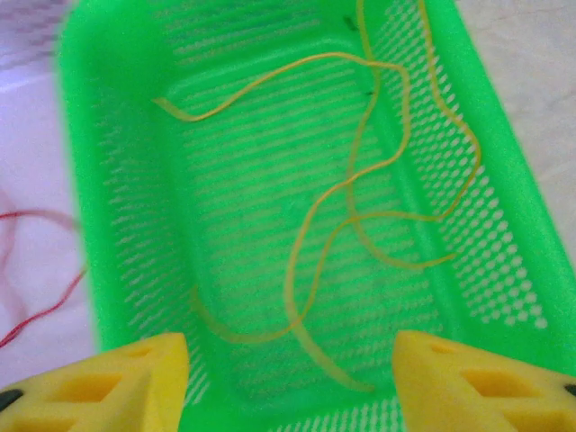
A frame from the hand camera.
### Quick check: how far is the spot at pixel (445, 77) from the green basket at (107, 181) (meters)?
About 0.232 metres

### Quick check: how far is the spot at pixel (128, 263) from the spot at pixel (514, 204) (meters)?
About 0.237 metres

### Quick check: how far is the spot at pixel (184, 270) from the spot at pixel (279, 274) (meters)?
About 0.078 metres

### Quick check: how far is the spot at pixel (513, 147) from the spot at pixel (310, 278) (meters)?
About 0.168 metres

